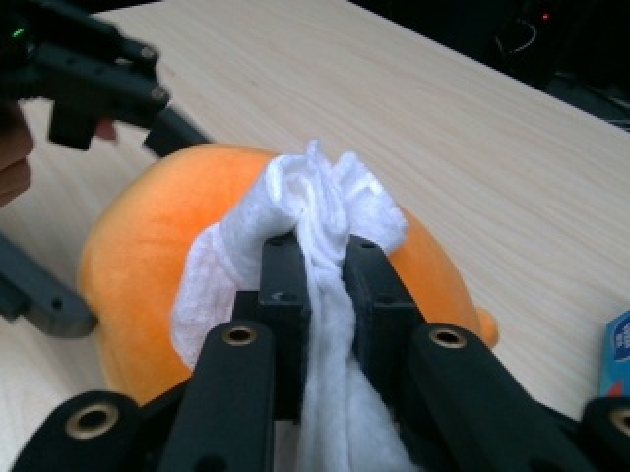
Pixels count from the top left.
How much farther from the viewer is pixel 375,101 than the ball located at 144,266 in inches? No need to be exact. Don't use digits. twelve inches
am i right that pixel 65,183 is further from camera than the crumpled white wipe located at 312,197 yes
How much larger is the depth of pixel 217,91 than that of pixel 430,276 in inches? No need to be exact. Don't use digits. eleven inches
